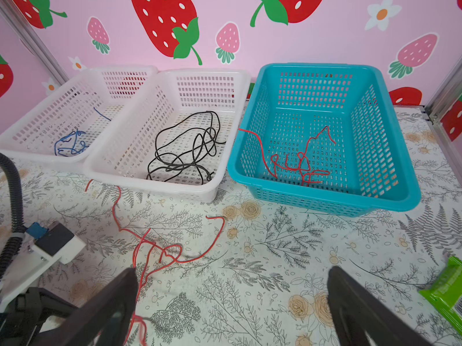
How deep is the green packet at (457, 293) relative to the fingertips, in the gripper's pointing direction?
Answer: 10.2 cm
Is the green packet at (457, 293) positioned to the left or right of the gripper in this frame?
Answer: right
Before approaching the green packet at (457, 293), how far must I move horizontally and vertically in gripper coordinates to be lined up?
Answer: right by 29.9 cm, down by 16.7 cm
